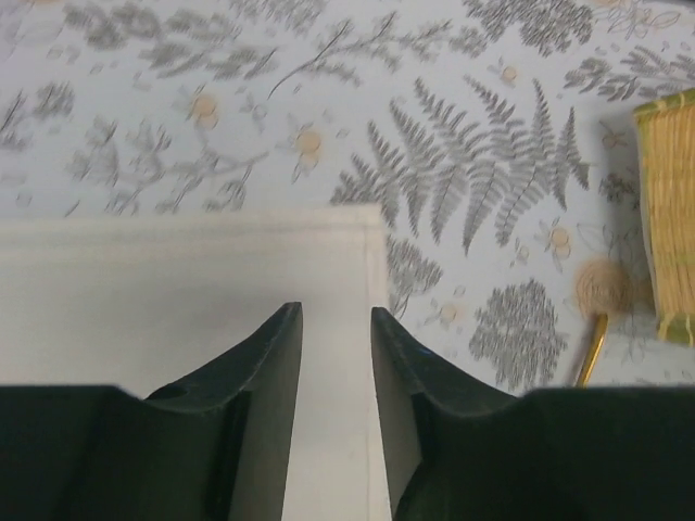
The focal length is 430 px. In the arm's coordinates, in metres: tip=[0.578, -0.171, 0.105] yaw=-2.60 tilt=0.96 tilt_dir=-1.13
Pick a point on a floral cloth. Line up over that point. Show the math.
Floral cloth: pixel (474, 116)
Spot straight below the gripper: (315, 309)
Gap right in the image ≈ 0.089 m
Gap up in the image ≈ 0.110 m
Image right, in the arm's axes = (cos(yaw), sin(yaw)) = (cos(-2.60), sin(-2.60)) = (-0.857, -0.516)
Image up, in the arm's axes = (-sin(yaw), cos(yaw)) = (0.516, -0.857)
Move = gap right · image right + gap up · image up = 0.089 · (-0.857, -0.516) + 0.110 · (0.516, -0.857) = (-0.020, -0.140) m
New position = tip + move = (0.578, -0.171) + (-0.020, -0.140) = (0.558, -0.311) m
Distance to move = √((-0.020)² + (-0.140)²) = 0.141 m
Already lined up (within 0.02 m)? 0.141 ≥ 0.02, so no
